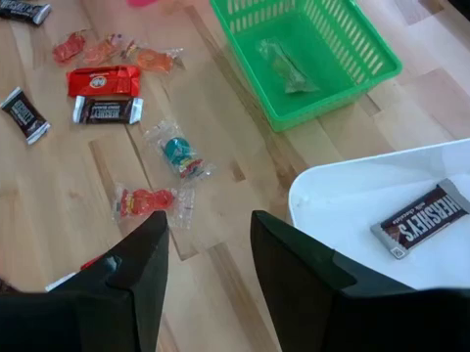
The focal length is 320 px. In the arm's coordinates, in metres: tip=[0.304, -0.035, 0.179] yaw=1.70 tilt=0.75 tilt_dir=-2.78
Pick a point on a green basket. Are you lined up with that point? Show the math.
Green basket: pixel (312, 49)
Going straight down, the gripper lands at: (243, 269)
Error right in the picture ≈ 0.085 m
Error up in the picture ≈ 0.217 m
Picture right, in the arm's axes = (cos(yaw), sin(yaw)) = (cos(1.70), sin(1.70)) = (-0.129, 0.992)
Picture up, in the arm's axes = (-sin(yaw), cos(yaw)) = (-0.992, -0.129)
Move = error right × picture right + error up × picture up = 0.085 × (-0.129, 0.992) + 0.217 × (-0.992, -0.129) = (-0.226, 0.056) m
Goal = tip + move = (0.304, -0.035) + (-0.226, 0.056) = (0.078, 0.021) m
Length of the move = √((-0.226)² + 0.056²) = 0.233 m
Lined up (within 0.02 m)? 0.233 ≥ 0.02, so no
